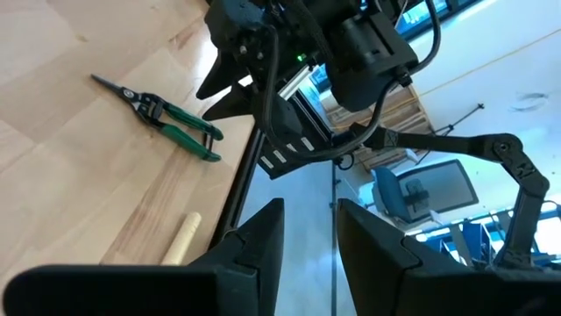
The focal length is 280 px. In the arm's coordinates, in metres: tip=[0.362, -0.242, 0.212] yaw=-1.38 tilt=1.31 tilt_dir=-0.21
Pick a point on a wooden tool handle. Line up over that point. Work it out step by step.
Wooden tool handle: at (176, 253)
Where the gripper would land: (45, 305)
Offset right in the picture ≈ 0.081 m
Offset up in the picture ≈ 0.064 m
Picture right, in the arm's axes = (cos(yaw), sin(yaw)) = (cos(-1.38), sin(-1.38)) = (0.190, -0.982)
Picture up, in the arm's axes = (-sin(yaw), cos(yaw)) = (0.982, 0.190)
Move = offset right · picture right + offset up · picture up = 0.081 · (0.190, -0.982) + 0.064 · (0.982, 0.190) = (0.078, -0.067) m
New position = tip + move = (0.362, -0.242) + (0.078, -0.067) = (0.440, -0.309) m
Length of the move = √(0.078² + (-0.067)²) = 0.103 m
Lined up to begin with (within 0.02 m)? 0.103 ≥ 0.02, so no
